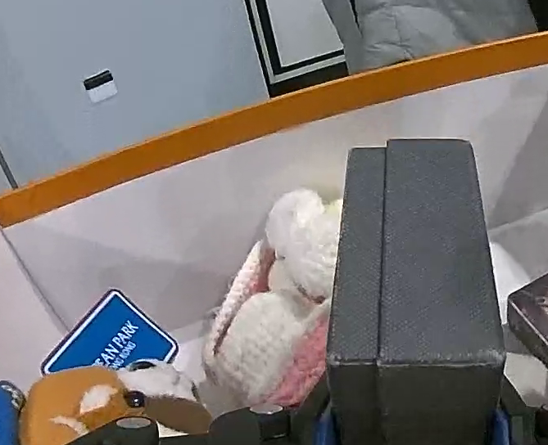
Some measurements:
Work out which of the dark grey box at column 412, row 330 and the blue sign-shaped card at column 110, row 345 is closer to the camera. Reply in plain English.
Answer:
Depth-wise, of the dark grey box at column 412, row 330 and the blue sign-shaped card at column 110, row 345, the nearer is the dark grey box.
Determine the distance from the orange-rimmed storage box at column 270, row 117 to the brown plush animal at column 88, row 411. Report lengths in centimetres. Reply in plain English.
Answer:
As the crow flies, the orange-rimmed storage box at column 270, row 117 to the brown plush animal at column 88, row 411 is 15.5 centimetres.
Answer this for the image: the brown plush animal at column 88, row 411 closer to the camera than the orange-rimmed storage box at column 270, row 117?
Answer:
Yes.
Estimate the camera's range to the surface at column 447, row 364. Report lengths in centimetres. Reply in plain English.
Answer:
The z-distance from the camera to the surface at column 447, row 364 is 10.0 centimetres.
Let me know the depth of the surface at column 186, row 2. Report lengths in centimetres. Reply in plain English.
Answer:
Looking through the camera, the surface at column 186, row 2 is about 162.1 centimetres away.
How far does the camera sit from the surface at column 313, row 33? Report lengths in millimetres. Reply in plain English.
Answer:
Relative to the camera, the surface at column 313, row 33 sits at a depth of 1822 millimetres.
